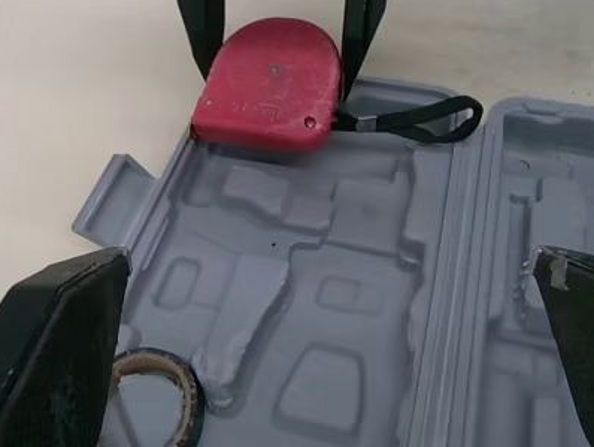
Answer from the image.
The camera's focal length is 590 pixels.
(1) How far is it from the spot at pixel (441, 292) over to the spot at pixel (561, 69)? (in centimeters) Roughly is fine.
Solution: Approximately 16 centimeters.
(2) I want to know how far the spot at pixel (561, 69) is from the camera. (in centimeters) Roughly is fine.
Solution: Approximately 30 centimeters.
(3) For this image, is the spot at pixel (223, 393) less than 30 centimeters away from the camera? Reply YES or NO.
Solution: YES.
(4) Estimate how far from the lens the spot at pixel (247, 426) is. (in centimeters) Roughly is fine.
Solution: Approximately 20 centimeters.
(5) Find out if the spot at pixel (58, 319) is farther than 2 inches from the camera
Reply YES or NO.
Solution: YES.
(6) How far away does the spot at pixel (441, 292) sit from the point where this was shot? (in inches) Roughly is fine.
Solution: Approximately 8 inches.
